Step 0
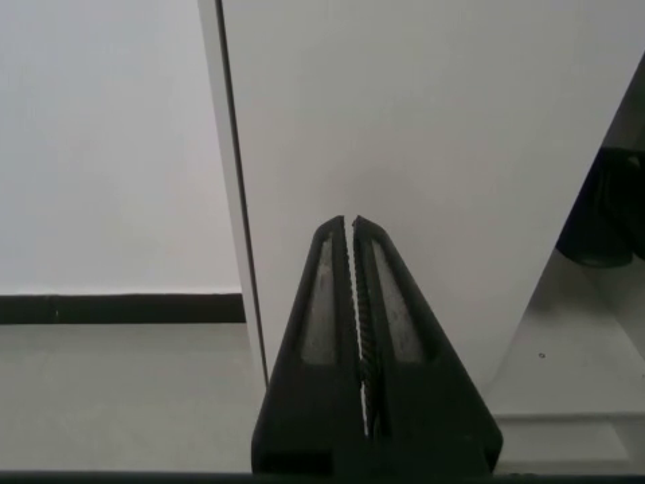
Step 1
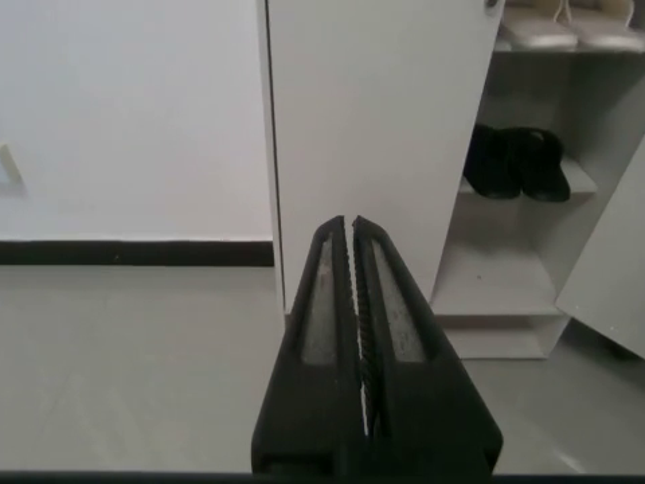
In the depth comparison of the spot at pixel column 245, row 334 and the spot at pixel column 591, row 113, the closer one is the spot at pixel column 591, row 113.
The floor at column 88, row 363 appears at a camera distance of 0.761 m.
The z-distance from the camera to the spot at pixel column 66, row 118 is 0.731 m.
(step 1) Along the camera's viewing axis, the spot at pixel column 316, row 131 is 0.482 m out.
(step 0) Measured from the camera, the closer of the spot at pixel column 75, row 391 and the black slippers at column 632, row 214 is the black slippers at column 632, row 214.
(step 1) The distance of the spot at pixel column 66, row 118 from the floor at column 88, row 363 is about 0.421 m.
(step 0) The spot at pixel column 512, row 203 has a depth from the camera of 0.290 m.
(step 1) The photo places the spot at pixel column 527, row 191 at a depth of 0.603 m.
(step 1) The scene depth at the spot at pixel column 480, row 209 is 0.878 m.
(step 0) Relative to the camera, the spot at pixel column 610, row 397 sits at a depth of 0.498 m.
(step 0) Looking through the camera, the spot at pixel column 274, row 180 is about 0.265 m away.
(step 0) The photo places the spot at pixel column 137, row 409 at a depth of 0.609 m.
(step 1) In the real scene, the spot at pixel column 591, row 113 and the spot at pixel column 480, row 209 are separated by 0.280 m, point to point.
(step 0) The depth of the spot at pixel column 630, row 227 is 0.401 m.
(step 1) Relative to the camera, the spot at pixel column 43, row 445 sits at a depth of 0.659 m.
